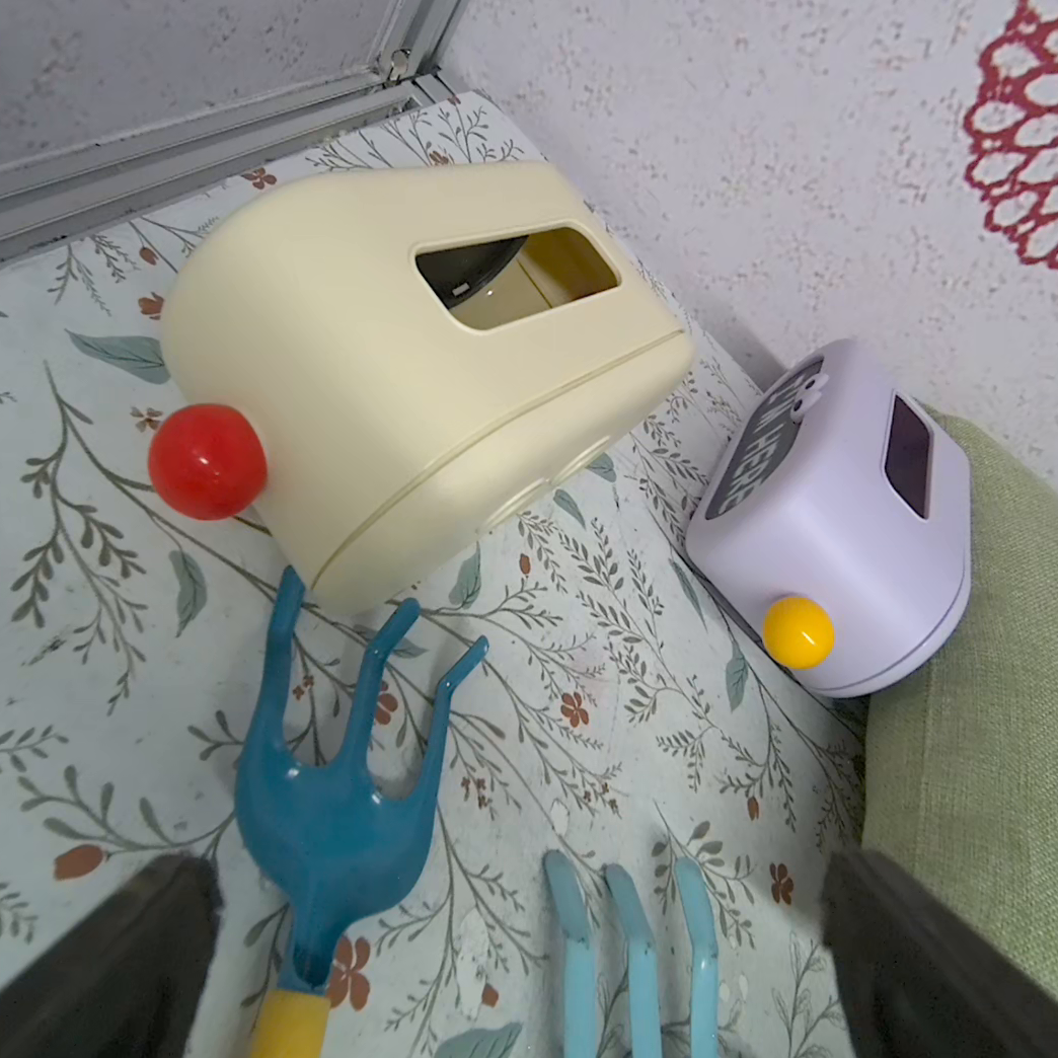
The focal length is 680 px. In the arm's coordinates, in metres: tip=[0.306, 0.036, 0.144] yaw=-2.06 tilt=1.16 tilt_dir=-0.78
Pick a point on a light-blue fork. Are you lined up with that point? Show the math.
Light-blue fork: at (632, 955)
Where the gripper would land if lowered vertically: (284, 944)
Error right in the image ~ 0.121 m
Error up in the image ~ 0.000 m
Image right, in the arm's axes = (cos(yaw), sin(yaw)) = (cos(-2.06), sin(-2.06)) = (-0.470, -0.883)
Image up, in the arm's axes = (-sin(yaw), cos(yaw)) = (0.883, -0.470)
Move = error right * image right + error up * image up = 0.121 * (-0.470, -0.883) + 0.000 * (0.883, -0.470) = (-0.057, -0.107) m
New position = tip + move = (0.306, 0.036) + (-0.057, -0.107) = (0.249, -0.071) m
Distance to move = sqrt((-0.057)**2 + (-0.107)**2) = 0.121 m
Lined up (within 0.02 m)? 0.121 >= 0.02, so no
